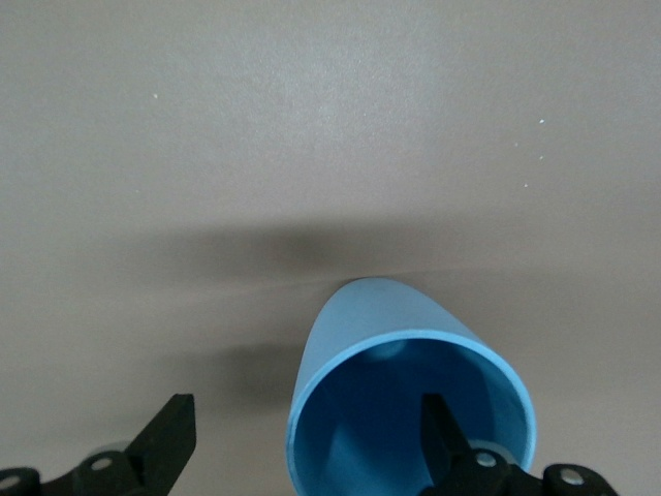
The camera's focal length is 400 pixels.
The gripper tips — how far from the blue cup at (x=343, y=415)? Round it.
About 4 centimeters.
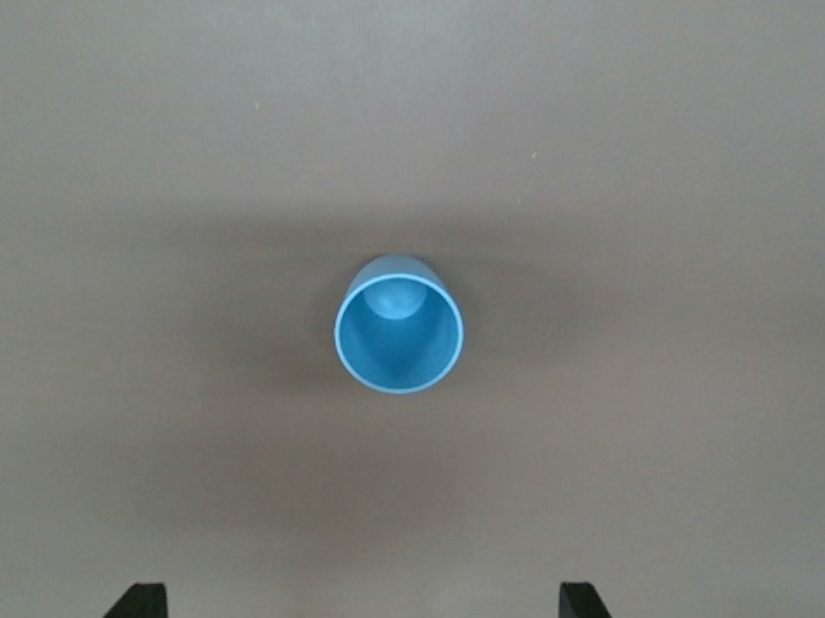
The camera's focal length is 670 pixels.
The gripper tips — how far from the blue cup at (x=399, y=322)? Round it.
About 35 centimeters.
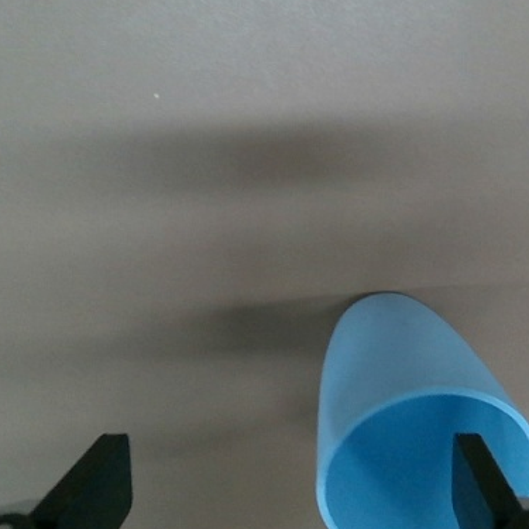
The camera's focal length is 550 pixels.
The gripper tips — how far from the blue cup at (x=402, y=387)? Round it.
About 4 centimeters.
